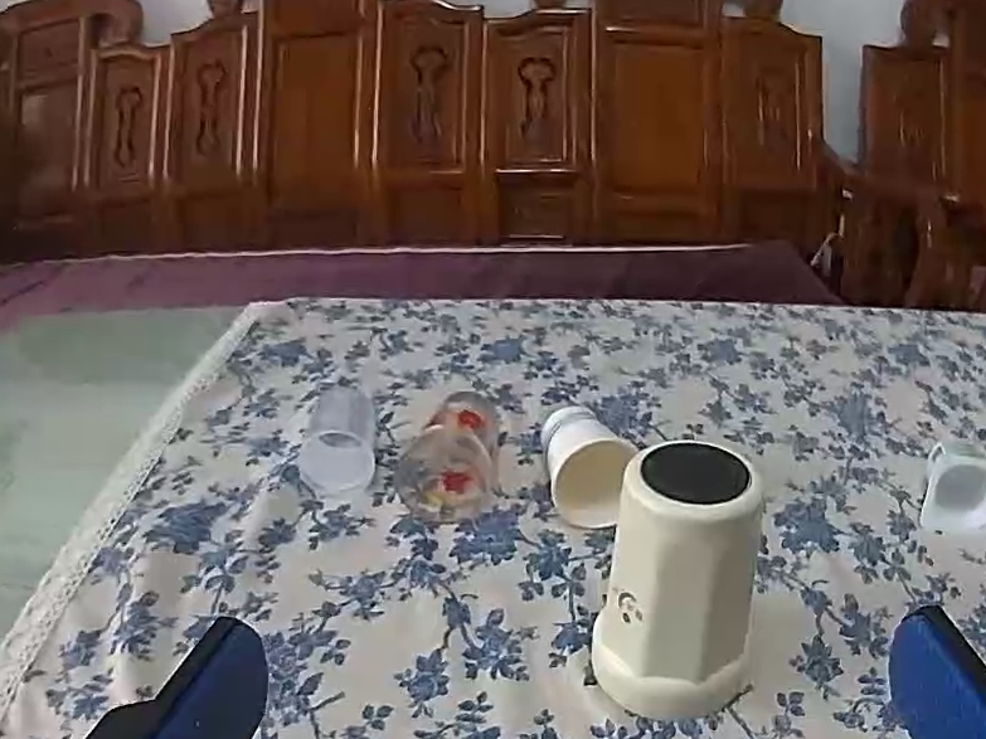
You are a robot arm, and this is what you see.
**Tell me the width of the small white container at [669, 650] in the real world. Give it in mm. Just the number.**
71

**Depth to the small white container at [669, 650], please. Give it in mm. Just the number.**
381

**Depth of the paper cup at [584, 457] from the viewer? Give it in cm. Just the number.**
53.6

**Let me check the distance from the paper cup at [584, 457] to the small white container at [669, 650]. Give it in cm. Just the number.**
18.4

